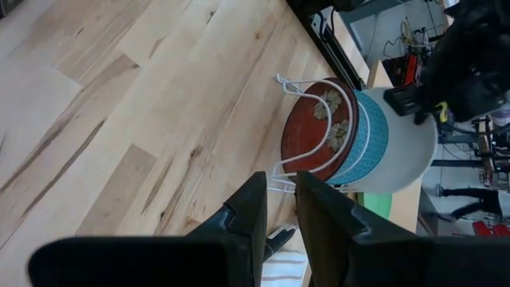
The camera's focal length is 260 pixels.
> fingertips to the teal plate at pixel (370, 131) under 700 mm? Reply YES or NO.
YES
